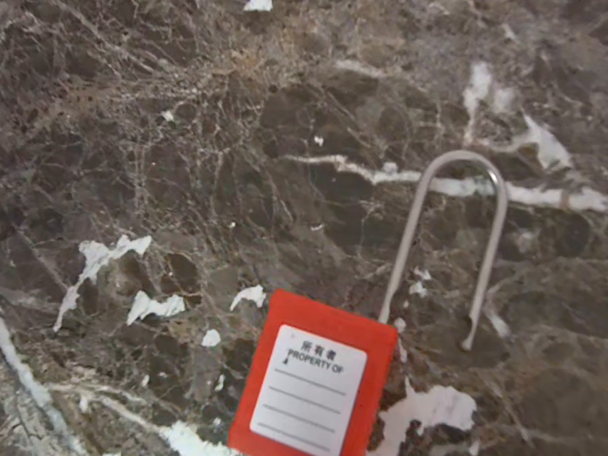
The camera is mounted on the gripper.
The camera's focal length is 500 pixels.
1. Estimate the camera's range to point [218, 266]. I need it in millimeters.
Roughly 174 mm
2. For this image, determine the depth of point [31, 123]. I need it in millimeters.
Roughly 203 mm
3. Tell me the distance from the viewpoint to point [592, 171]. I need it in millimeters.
Roughly 154 mm
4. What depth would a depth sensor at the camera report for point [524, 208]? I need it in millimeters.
Roughly 156 mm
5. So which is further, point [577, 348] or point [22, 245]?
Point [22, 245]
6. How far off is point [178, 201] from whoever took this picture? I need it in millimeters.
Roughly 183 mm
